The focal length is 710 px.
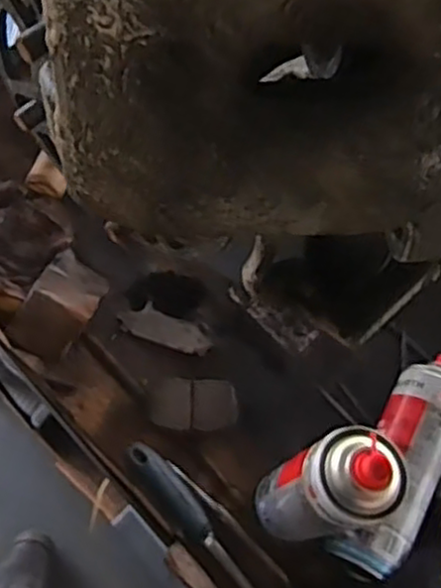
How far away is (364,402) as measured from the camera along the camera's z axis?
2.378 feet

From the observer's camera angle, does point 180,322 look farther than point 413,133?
Yes

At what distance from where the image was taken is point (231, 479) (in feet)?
2.229

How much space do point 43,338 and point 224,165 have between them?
0.570 metres

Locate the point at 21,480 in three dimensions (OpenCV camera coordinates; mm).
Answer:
(-387, 362, 1368)

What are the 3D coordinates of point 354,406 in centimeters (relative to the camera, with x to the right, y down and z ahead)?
(13.0, 10.9, 72.2)

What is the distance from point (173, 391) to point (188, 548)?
14.0 cm

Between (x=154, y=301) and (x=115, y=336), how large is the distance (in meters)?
0.055

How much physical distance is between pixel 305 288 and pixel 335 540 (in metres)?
0.362

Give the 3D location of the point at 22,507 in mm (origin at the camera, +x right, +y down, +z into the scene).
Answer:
(-383, 411, 1361)

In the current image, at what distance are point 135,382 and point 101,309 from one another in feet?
0.270

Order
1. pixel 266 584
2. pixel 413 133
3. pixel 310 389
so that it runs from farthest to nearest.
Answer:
pixel 310 389
pixel 266 584
pixel 413 133

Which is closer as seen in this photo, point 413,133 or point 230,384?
point 413,133

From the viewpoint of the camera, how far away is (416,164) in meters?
0.164

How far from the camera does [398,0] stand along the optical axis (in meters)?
0.134

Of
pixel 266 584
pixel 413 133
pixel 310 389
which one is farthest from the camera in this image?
pixel 310 389

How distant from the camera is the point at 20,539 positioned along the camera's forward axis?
1307 mm

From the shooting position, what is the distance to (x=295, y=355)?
738 mm

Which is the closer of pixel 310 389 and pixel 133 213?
pixel 133 213

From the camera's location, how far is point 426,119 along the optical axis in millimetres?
154

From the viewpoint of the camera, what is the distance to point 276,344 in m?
0.736

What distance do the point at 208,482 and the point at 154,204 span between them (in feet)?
1.780

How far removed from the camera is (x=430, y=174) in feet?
0.546
